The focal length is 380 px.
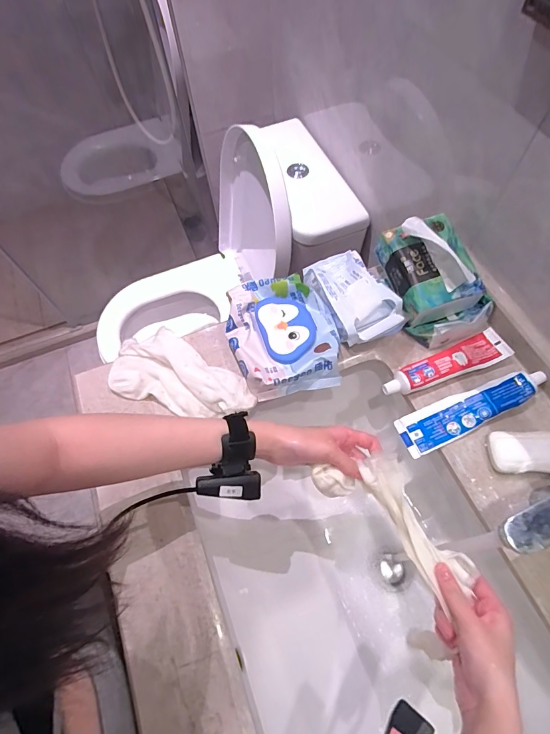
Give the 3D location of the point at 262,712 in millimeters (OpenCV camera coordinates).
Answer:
(-14, 384, 428)

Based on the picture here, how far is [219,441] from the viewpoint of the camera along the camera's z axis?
38.6 cm

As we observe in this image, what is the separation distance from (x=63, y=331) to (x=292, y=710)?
1601 millimetres

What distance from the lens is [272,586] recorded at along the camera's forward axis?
53.2 centimetres

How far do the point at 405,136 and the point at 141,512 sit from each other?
702 mm

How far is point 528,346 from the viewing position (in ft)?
1.64

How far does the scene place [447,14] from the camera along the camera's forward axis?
0.48 m

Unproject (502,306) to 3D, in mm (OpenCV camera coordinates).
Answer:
(310, -82, 523)

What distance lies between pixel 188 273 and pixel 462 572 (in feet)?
3.65

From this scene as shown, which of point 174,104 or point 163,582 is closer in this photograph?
point 163,582

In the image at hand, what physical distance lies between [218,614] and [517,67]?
2.148 feet

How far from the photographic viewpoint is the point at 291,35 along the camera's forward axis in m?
0.86

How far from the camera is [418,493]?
0.61m

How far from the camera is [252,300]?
1.788ft

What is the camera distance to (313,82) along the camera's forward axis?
0.89 metres

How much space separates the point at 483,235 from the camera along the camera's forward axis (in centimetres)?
53.2

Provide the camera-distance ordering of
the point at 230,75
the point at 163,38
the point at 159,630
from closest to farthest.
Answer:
1. the point at 159,630
2. the point at 230,75
3. the point at 163,38

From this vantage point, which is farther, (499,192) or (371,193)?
(371,193)

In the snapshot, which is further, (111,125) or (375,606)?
(111,125)

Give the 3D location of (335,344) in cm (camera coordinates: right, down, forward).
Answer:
(7.9, -2.9, 50.0)

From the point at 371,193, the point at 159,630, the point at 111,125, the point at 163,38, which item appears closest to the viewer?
the point at 159,630

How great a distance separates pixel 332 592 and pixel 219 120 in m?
1.17

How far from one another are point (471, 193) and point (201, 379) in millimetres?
453
